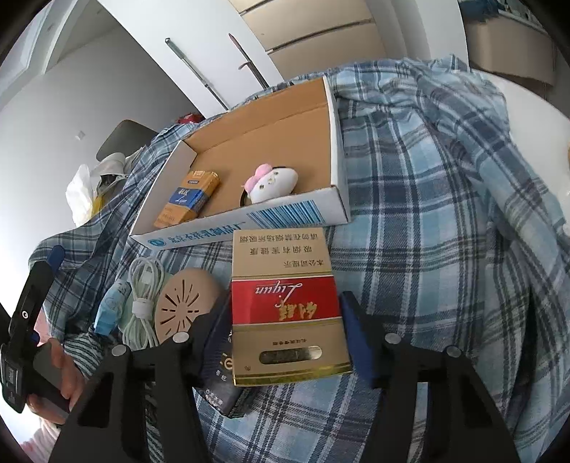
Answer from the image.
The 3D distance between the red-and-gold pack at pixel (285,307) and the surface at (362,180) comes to 116 mm.
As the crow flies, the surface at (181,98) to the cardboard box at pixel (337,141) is 3637 mm.
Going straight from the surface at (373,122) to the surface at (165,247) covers 265 mm.
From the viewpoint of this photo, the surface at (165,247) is 230 mm away.
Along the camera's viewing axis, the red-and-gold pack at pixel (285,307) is 105 mm out.
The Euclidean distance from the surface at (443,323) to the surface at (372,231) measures 76 mm.
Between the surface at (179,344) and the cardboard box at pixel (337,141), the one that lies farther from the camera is the cardboard box at pixel (337,141).
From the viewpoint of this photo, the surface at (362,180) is 165 mm away.
